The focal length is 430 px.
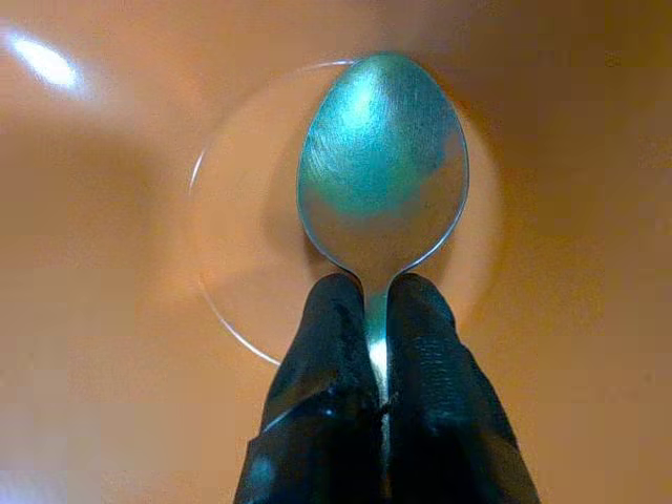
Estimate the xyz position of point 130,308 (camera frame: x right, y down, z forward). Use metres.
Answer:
(-0.062, 0.018, 0.127)

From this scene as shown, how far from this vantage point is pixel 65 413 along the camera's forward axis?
0.12 metres

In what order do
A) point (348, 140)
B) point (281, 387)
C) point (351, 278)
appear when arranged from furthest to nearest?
1. point (348, 140)
2. point (351, 278)
3. point (281, 387)

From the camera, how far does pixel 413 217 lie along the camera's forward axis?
0.11 m

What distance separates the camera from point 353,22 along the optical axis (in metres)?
0.12

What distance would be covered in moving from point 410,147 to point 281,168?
0.125 ft

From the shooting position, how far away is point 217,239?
5.23 inches

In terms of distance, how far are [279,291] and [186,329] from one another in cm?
3.2

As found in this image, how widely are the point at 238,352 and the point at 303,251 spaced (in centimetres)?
3.9

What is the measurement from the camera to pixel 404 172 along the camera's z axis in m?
0.11

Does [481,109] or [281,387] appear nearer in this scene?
[281,387]

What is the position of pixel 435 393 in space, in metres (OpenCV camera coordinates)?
(0.014, 0.021, 0.062)

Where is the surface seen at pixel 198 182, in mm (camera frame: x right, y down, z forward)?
(-44, -21, 135)

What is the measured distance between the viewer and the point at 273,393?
6.6 centimetres

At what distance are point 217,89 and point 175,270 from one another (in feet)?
0.19

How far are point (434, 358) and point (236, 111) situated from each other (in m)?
0.10

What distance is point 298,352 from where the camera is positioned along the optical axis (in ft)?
0.23

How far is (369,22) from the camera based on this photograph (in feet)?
0.37

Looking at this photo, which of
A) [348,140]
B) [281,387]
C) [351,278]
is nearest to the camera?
[281,387]

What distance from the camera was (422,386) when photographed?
0.207 ft

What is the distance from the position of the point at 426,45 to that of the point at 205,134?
0.234ft

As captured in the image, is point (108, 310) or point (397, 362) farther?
point (108, 310)

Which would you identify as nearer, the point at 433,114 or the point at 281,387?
the point at 281,387
